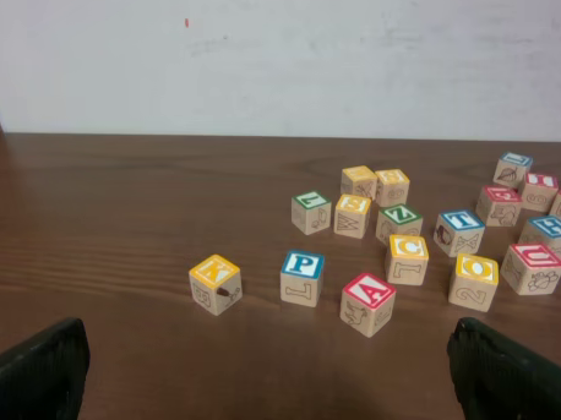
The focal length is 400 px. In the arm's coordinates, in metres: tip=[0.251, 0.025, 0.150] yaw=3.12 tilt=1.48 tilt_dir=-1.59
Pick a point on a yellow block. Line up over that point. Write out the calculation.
Yellow block: at (214, 271)
Where the gripper would land: below the picture
Error right in the picture ~ -0.043 m
Error up in the picture ~ 0.178 m
Picture right, in the arm's axes = (cos(yaw), sin(yaw)) = (cos(3.12), sin(3.12)) = (-1.000, 0.022)
Picture up, in the arm's axes = (-sin(yaw), cos(yaw)) = (-0.022, -1.000)
Move = error right * picture right + error up * picture up = -0.043 * (-1.000, 0.022) + 0.178 * (-0.022, -1.000) = (0.039, -0.179) m
New position = tip + move = (0.251, 0.025) + (0.039, -0.179) = (0.290, -0.154) m
Distance to move = sqrt(0.039**2 + (-0.179)**2) = 0.183 m
Lined up already (within 0.02 m)? 0.183 >= 0.02, so no
